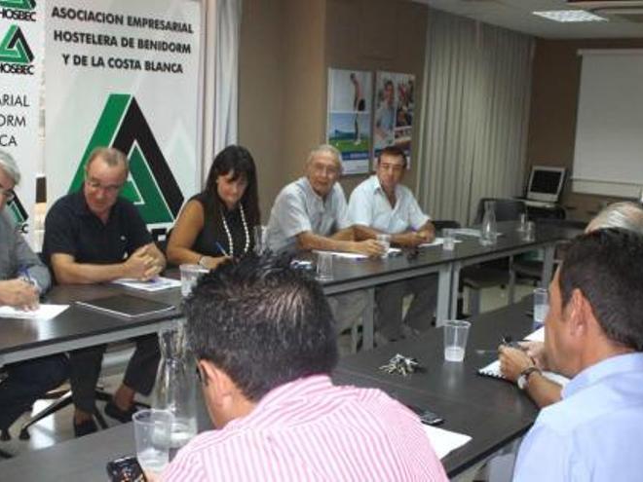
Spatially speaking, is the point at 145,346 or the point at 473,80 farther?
the point at 473,80

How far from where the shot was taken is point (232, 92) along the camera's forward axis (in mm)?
5275

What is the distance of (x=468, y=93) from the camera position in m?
7.69

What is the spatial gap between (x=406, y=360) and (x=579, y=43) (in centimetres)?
733

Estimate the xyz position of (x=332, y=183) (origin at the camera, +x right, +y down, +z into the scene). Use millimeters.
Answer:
(67, -343, 4516)

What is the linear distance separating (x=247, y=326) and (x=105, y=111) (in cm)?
385

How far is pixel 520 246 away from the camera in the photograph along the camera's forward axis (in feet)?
16.4

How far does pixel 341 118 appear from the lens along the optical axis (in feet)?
19.3

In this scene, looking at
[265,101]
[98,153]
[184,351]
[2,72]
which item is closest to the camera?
[184,351]

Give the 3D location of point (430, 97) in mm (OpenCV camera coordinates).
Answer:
(1013, -1336, 7066)

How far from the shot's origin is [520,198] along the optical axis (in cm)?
897

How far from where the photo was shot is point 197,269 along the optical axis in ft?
10.0

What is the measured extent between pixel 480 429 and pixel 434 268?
2.40 m

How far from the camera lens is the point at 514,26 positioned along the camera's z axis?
7836 mm

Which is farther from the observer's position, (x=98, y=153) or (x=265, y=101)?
(x=265, y=101)

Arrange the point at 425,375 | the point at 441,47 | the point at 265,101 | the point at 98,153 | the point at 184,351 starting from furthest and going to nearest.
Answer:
1. the point at 441,47
2. the point at 265,101
3. the point at 98,153
4. the point at 425,375
5. the point at 184,351

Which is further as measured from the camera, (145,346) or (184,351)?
(145,346)

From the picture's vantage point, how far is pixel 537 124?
903cm

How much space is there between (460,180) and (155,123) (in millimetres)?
3806

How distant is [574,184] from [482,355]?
6.90 m

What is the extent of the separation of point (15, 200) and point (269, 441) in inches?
145

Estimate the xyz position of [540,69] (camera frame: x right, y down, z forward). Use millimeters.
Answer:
(2566, -2012, 8893)

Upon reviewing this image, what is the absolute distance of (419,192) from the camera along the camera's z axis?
714 cm
